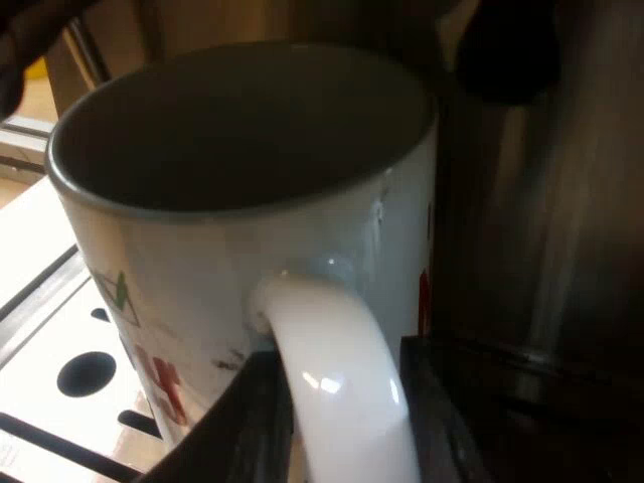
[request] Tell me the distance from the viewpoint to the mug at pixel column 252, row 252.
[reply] 4.2 inches
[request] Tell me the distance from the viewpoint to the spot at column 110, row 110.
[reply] 6.0 inches
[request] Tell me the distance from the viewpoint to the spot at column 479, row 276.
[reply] 8.0 inches
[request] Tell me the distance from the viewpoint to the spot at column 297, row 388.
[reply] 3.5 inches
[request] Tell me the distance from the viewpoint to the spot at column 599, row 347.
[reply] 7.9 inches
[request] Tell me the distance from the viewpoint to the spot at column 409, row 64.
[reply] 6.3 inches
